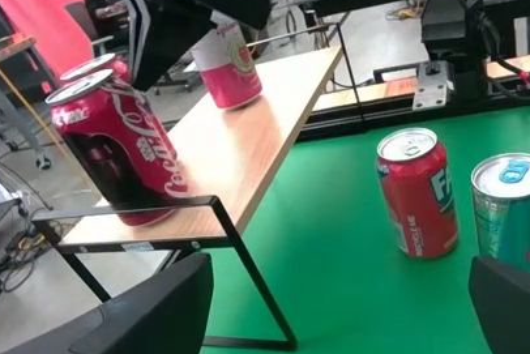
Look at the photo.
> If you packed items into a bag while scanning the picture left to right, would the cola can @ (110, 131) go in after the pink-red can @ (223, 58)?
no
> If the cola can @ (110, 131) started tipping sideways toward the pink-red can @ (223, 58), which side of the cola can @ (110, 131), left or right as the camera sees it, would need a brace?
right
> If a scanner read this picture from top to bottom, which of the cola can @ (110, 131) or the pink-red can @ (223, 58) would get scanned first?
the pink-red can
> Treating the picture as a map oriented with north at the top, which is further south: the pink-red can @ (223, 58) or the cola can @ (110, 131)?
the cola can
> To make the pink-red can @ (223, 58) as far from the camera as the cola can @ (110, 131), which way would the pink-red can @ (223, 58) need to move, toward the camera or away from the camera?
toward the camera
